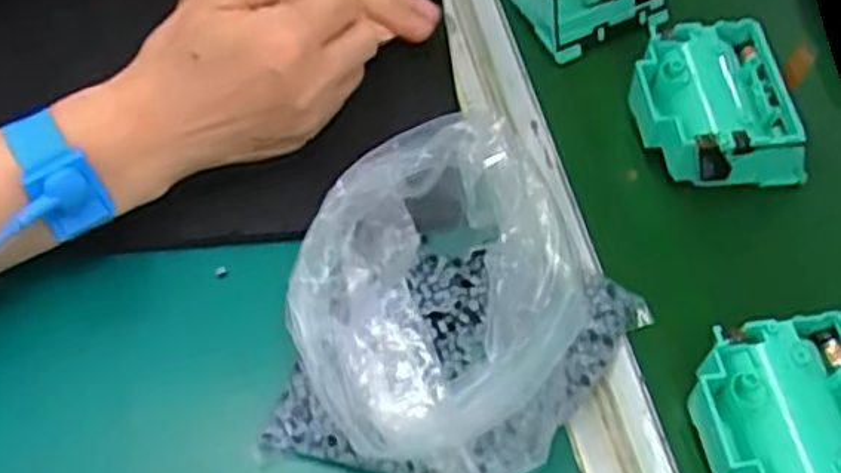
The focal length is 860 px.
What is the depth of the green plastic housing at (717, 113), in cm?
42.6
